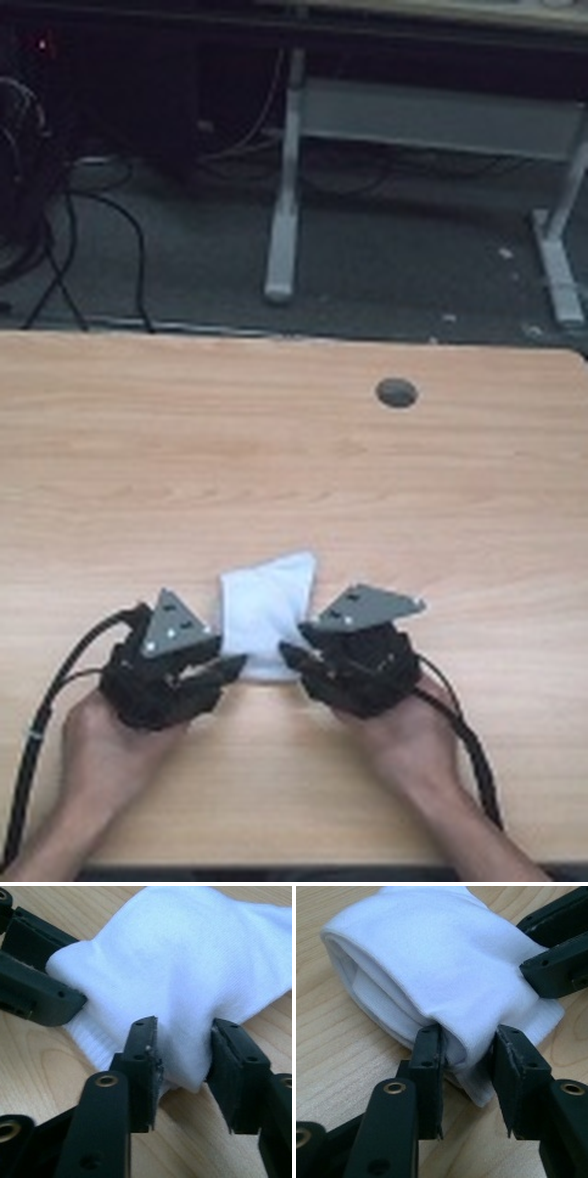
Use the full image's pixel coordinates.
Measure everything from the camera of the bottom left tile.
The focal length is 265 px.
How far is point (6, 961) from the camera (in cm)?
9.7
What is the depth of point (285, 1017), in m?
0.135
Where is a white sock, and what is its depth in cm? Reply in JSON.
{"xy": [209, 953], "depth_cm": 10.4}
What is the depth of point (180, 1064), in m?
0.093
